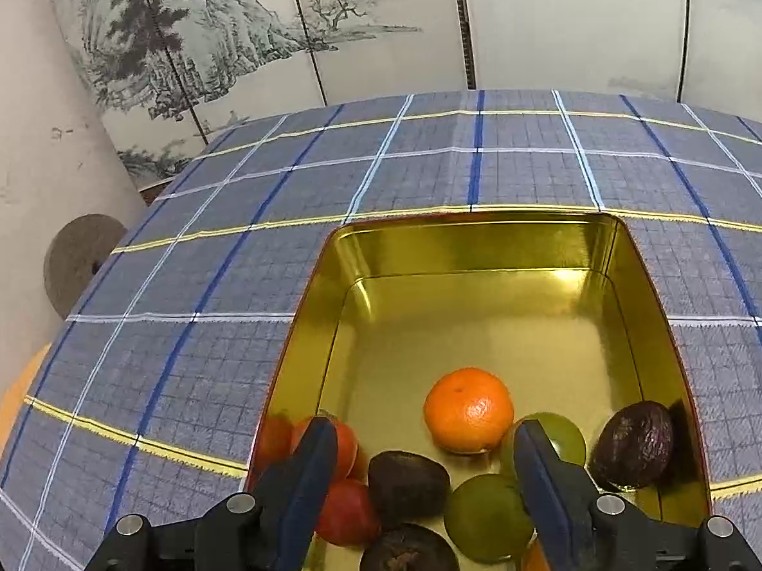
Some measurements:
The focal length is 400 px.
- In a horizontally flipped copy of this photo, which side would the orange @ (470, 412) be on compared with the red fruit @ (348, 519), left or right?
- Left.
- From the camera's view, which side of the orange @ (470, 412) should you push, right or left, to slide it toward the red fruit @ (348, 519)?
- Right.
